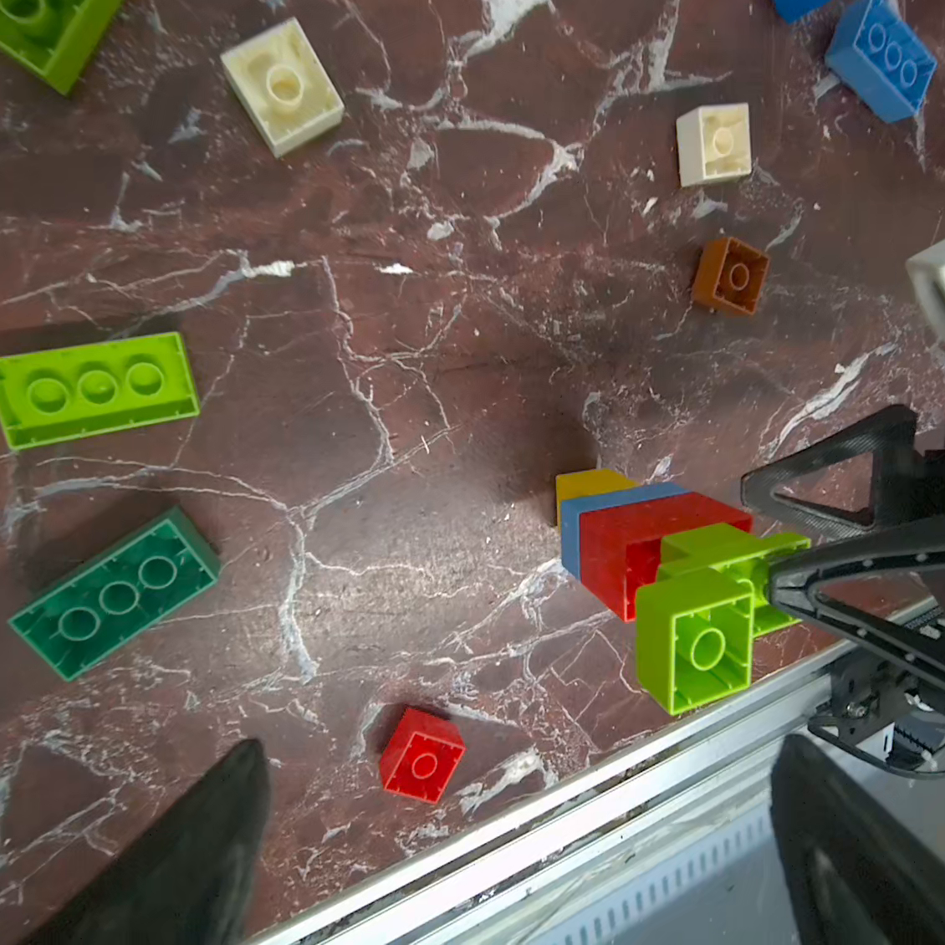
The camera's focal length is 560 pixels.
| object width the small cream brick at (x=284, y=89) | 3.2 centimetres |
